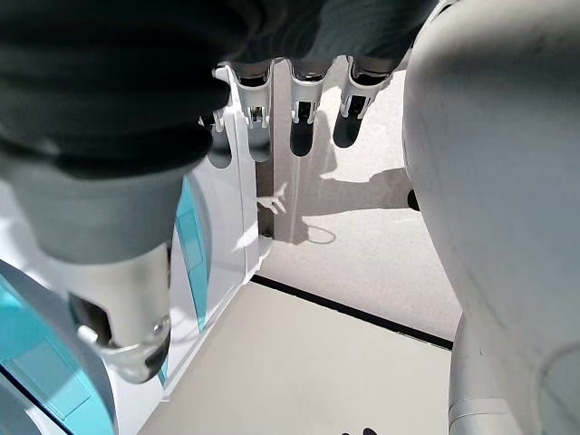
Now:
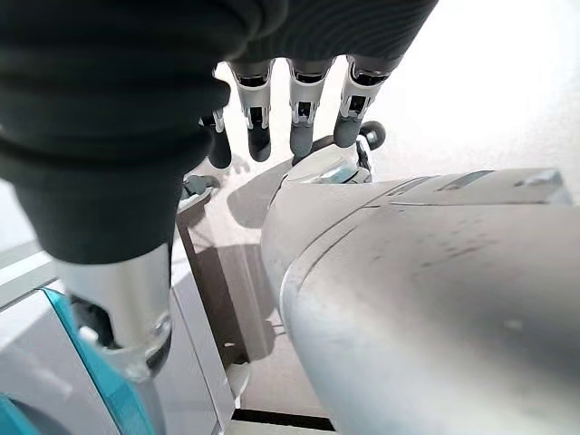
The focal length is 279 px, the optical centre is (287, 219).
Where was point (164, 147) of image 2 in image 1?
on the gripper
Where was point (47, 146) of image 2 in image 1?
on the gripper
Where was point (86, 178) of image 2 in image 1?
on the gripper
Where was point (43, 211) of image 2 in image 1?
on the gripper
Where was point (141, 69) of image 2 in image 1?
on the gripper
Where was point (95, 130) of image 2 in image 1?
on the gripper
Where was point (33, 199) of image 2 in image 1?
on the gripper
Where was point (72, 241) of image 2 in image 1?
on the gripper
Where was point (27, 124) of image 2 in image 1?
on the gripper
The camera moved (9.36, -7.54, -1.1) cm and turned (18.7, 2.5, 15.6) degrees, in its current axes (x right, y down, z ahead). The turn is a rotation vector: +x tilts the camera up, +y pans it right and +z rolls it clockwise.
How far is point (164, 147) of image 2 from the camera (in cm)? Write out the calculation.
In image 1: it moves with the camera, so can't triangulate
Estimated depth ~ 5.1 cm
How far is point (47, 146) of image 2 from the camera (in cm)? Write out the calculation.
In image 1: it moves with the camera, so can't triangulate
Estimated depth ~ 4.3 cm
